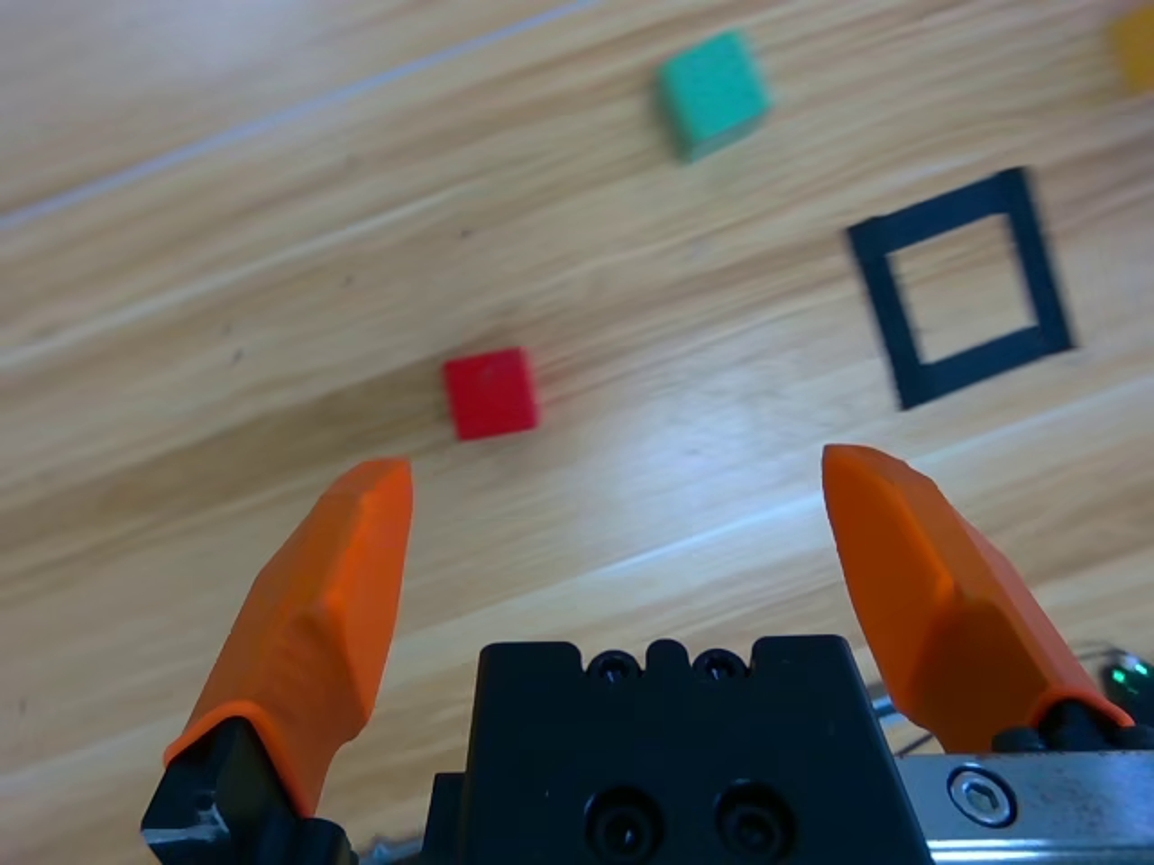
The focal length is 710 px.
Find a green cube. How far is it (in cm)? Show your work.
Location: (714, 94)
Opposite edges: (671, 114), (757, 74)
Size in the image = √((757 − 671)² + (114 − 74)²) = 95 px
Actual size ≈ 4.3 cm
Distance = focal length × actual size ÷ size in the image = 710 × 4.3 ÷ 95 = 32.1 cm
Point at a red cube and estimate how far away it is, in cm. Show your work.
Location: (491, 386)
Opposite edges: (449, 402), (532, 386)
Size in the image = √((532 − 449)² + (402 − 386)²) = 85 px
Actual size ≈ 4.1 cm
Distance = focal length × actual size ÷ size in the image = 710 × 4.1 ÷ 85 = 34.2 cm
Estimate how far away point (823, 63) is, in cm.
36.4
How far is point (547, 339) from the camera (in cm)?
37.9
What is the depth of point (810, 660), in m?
0.075
